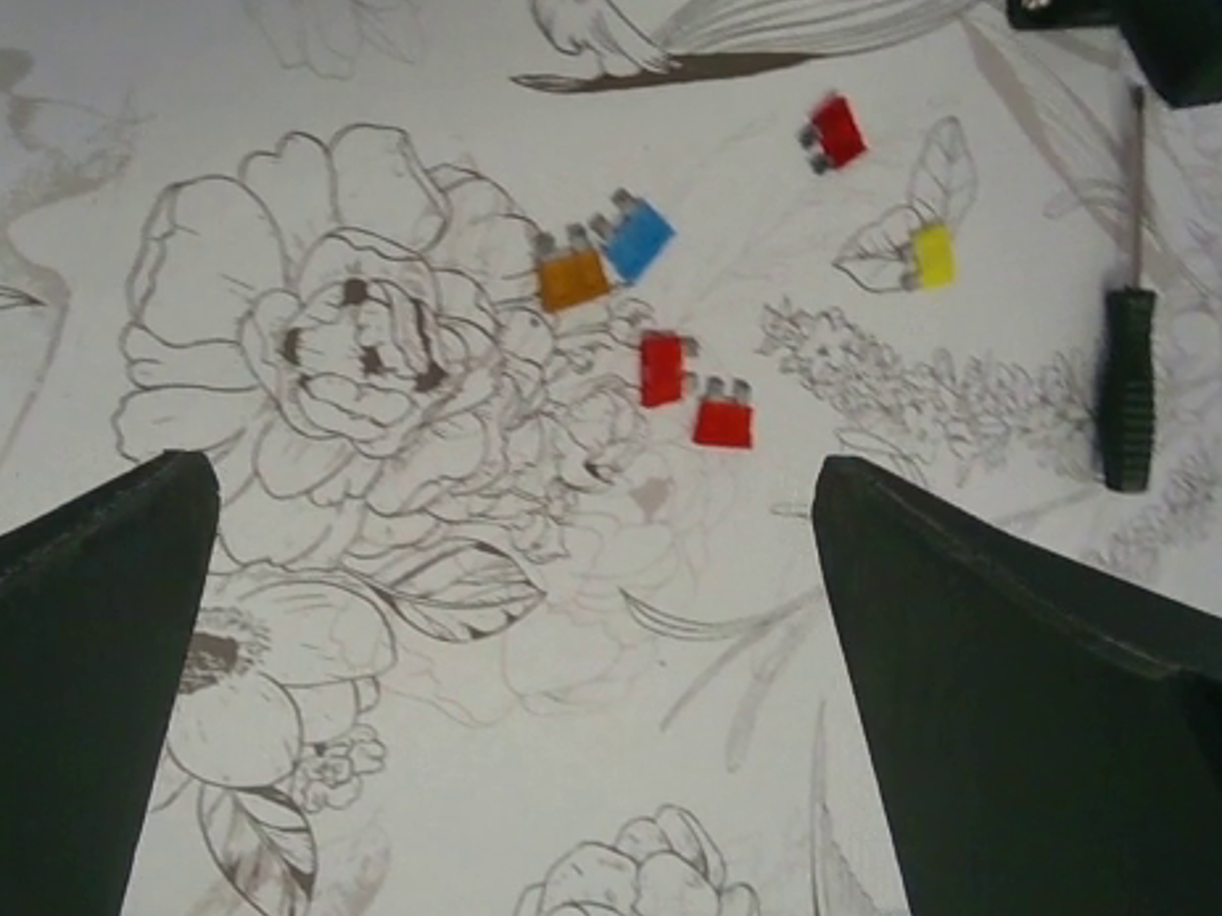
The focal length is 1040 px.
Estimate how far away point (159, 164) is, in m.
0.220
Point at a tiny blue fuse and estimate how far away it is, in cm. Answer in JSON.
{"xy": [642, 228], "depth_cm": 27.6}
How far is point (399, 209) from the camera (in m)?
0.246
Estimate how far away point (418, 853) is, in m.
0.273
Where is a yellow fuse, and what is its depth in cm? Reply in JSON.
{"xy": [930, 246], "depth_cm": 32.7}
